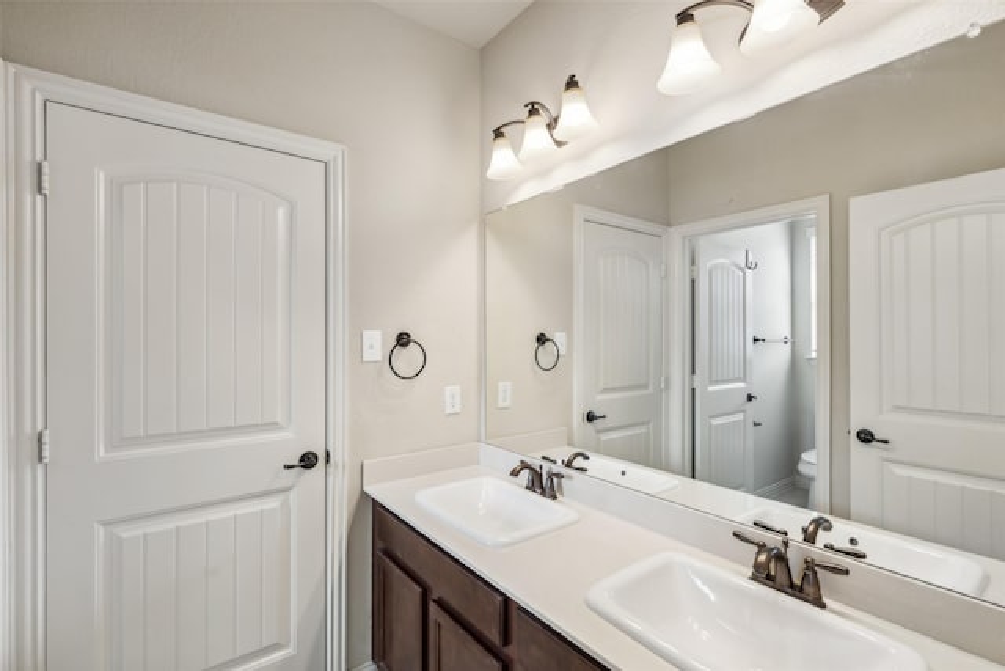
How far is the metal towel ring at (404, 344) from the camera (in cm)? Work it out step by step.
Edge pixels: (406, 331), (406, 380)
Real size ~ 19.5 cm
Apparent size = 380 - 331 = 49 px
Focal length ~ 480 px
Depth = focal length * real size / apparent size = 480 * 19.5 / 49 = 191.0 cm
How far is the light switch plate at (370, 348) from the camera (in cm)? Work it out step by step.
Edge pixels: (372, 330), (372, 362)
Real size ~ 12.5 cm
Apparent size = 362 - 330 = 32 px
Depth = focal length * real size / apparent size = 480 * 12.5 / 32 = 187.5 cm
